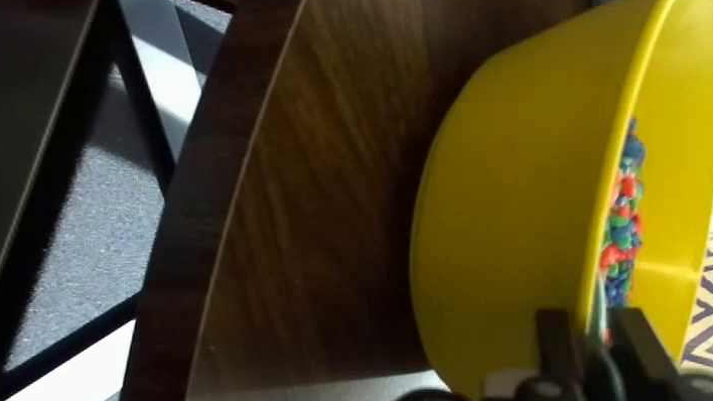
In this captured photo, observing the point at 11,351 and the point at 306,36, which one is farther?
the point at 11,351

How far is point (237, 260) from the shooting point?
0.186 metres

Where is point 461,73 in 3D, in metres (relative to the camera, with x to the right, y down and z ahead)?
(0.037, -0.044, 0.256)

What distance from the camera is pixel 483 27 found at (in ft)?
0.867

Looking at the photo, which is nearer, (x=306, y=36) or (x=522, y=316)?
(x=522, y=316)

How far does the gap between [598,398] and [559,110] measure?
0.072 metres

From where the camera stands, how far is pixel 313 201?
0.673 ft

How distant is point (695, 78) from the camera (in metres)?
0.269

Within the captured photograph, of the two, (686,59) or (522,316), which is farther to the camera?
(686,59)

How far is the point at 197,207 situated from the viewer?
0.615ft

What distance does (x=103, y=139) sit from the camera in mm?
617

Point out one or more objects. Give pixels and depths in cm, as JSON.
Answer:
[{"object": "scoop", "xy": [607, 394], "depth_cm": 14.3}]

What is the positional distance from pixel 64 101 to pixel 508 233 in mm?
515

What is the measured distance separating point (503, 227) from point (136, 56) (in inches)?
19.89

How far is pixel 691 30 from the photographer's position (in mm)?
248

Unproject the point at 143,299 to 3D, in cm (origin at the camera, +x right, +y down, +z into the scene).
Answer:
(-5.2, 2.5, 18.9)

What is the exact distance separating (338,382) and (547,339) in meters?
0.091

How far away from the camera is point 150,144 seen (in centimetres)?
64.0
